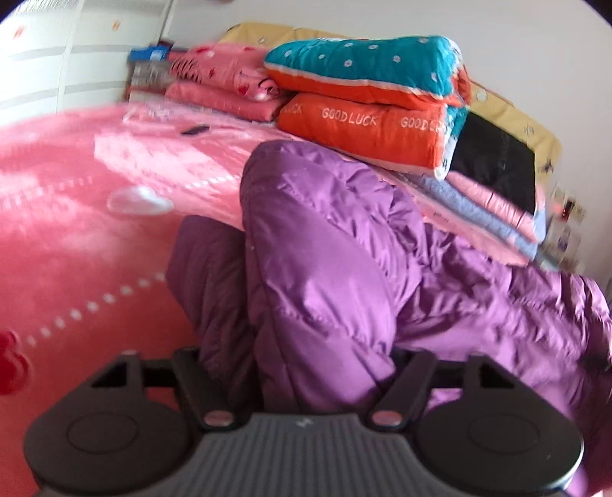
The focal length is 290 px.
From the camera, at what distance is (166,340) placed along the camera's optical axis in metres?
0.15

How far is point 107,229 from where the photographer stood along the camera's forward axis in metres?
0.21

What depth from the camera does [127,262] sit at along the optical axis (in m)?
0.19

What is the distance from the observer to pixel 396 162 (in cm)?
72.2

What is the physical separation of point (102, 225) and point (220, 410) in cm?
23.2

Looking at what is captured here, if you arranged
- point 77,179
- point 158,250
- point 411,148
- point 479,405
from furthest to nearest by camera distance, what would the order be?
point 411,148 > point 77,179 > point 158,250 > point 479,405

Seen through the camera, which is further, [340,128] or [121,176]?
[340,128]

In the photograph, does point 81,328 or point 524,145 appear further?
point 524,145

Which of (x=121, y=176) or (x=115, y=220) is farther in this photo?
(x=121, y=176)

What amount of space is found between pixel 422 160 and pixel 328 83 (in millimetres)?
350

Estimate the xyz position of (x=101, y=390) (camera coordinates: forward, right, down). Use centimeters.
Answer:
(6.2, -5.8, 3.4)

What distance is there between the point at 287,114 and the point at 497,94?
0.92 metres

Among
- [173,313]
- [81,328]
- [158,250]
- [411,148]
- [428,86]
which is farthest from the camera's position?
[411,148]

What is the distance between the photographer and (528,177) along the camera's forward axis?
0.69 metres

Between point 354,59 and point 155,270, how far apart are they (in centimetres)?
73.8

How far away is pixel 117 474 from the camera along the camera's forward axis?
3.7 centimetres

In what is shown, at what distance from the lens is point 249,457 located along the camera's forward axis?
4.9cm

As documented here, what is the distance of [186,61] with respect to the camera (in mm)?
878

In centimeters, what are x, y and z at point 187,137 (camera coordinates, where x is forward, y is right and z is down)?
(50.1, -23.1, -26.7)

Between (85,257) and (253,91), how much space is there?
2.876ft

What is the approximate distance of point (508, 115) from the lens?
82.1 cm

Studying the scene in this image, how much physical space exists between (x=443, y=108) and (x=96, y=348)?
0.88 m

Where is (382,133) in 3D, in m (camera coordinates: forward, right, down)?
(0.697, 0.219, -0.372)
